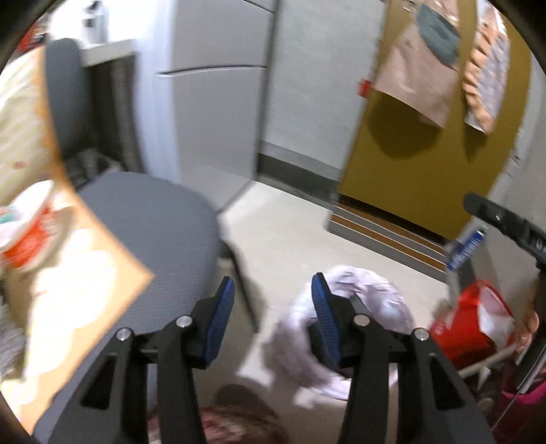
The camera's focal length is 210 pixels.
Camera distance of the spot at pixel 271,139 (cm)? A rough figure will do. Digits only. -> 98
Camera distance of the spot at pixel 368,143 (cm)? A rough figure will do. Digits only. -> 75
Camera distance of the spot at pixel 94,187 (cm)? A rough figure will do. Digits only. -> 26
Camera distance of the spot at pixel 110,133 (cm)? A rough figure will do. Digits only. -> 46
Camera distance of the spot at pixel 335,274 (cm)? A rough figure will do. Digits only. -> 42
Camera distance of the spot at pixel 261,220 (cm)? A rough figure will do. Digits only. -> 92
